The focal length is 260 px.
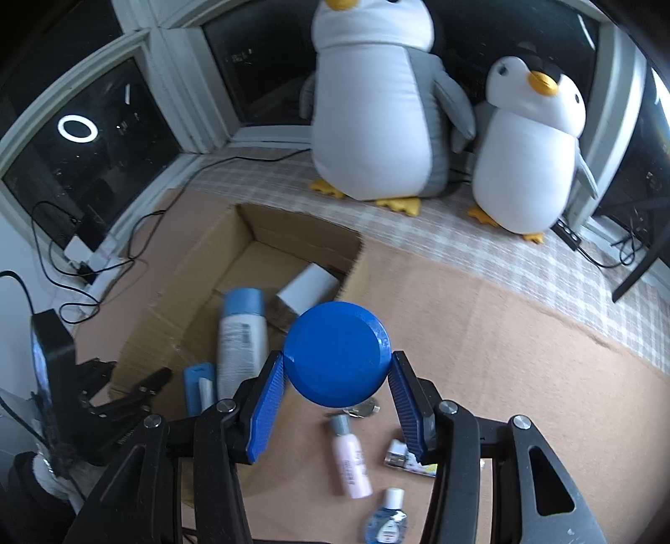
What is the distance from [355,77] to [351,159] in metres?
0.094

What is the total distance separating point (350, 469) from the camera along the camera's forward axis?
16.0cm

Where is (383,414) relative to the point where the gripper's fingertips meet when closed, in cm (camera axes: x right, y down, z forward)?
(3.8, 6.6, 6.5)

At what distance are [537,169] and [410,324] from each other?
0.203m

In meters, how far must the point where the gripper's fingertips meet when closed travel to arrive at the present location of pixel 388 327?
0.112

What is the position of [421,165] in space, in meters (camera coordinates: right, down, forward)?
(0.091, -0.135, 0.245)

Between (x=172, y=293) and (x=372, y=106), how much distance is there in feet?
0.904

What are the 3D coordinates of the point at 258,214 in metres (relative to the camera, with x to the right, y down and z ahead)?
(-0.084, -0.082, 0.262)

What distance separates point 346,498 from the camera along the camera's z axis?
0.530ft

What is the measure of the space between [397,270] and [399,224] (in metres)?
0.067

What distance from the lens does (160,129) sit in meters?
0.395

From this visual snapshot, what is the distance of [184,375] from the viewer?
222mm

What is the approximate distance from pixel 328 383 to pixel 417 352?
130 millimetres

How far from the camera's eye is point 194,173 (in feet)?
1.501

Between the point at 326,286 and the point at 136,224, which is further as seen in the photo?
the point at 136,224

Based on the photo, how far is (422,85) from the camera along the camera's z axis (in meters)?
0.180

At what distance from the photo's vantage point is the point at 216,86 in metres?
0.369

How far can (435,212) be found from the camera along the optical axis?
0.292 metres

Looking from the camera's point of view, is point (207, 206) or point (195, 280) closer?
point (195, 280)

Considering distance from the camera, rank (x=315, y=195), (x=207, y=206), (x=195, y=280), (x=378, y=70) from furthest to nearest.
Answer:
(x=207, y=206) → (x=315, y=195) → (x=195, y=280) → (x=378, y=70)

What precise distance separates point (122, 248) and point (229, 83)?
0.410m

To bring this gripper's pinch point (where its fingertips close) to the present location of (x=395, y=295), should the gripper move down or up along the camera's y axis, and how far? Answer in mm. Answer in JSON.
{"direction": "up", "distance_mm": 31}

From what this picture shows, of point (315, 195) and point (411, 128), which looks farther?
point (315, 195)

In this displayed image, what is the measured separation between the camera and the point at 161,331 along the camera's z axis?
0.228 m

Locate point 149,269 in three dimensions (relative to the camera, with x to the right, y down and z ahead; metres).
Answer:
(-0.296, -0.033, 0.331)

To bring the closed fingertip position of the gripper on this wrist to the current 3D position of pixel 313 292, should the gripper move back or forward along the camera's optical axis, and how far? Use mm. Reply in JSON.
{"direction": "forward", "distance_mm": 96}

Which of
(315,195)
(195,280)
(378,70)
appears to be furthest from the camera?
(315,195)
